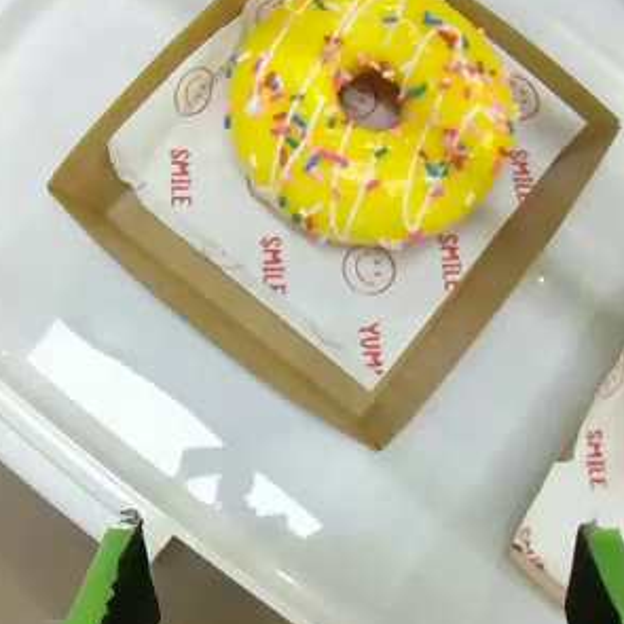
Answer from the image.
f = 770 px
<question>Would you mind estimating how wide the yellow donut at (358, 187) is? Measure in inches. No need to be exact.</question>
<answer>4</answer>
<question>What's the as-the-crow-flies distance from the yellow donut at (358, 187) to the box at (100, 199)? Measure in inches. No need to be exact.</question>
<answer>3</answer>
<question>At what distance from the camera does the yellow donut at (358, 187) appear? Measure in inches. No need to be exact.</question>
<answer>9</answer>
